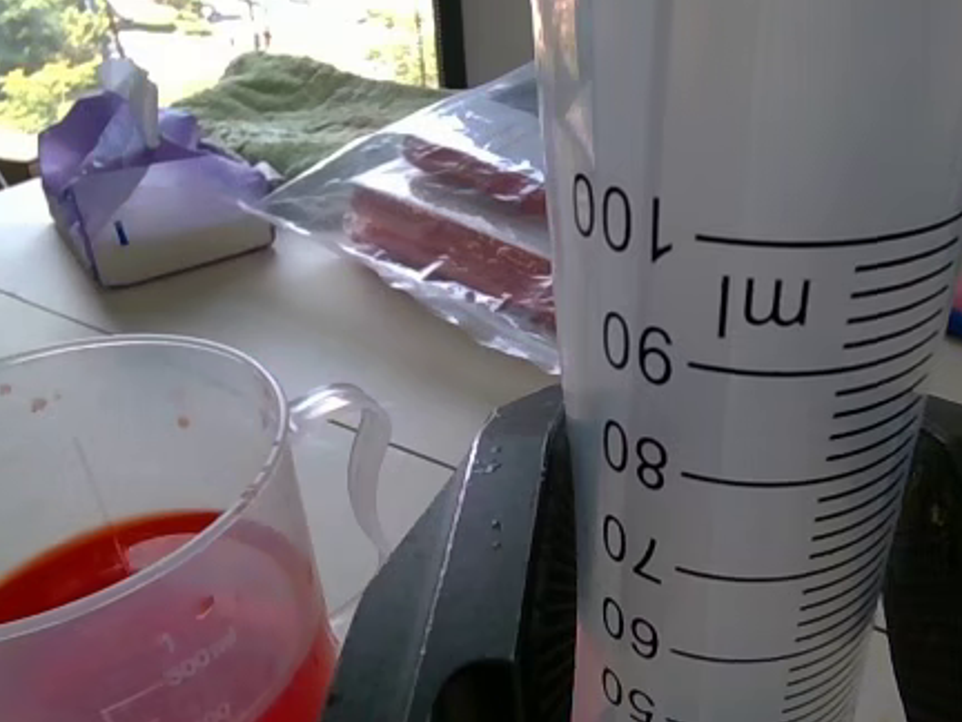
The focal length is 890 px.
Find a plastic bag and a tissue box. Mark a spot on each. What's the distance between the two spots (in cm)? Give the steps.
Plastic bag: at (430, 199), depth ≈ 43.9 cm
Tissue box: at (143, 199), depth ≈ 46.4 cm
Difference in the image plane ≈ 15.7 cm
Depth difference = 46.4 - 43.9 = 2.5 cm
Total distance = √(difference in the image plane² + depth difference²) = √(15.7² + 2.5²) = 15.9 cm
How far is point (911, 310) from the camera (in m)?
0.066
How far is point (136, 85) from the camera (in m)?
0.471
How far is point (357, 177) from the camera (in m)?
0.467
